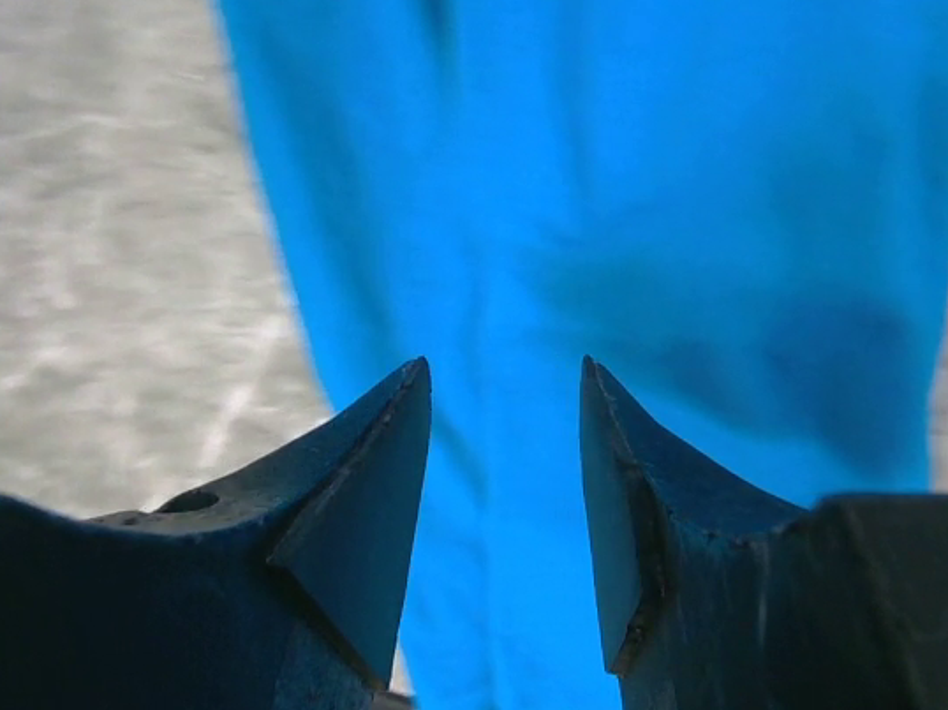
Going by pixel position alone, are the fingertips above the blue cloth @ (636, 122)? No.
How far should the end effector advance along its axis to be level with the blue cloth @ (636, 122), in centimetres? That'd be 6.1cm.
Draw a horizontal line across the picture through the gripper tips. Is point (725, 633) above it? No.
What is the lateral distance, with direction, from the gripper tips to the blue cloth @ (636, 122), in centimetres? Best guess: 3.2cm to the right.
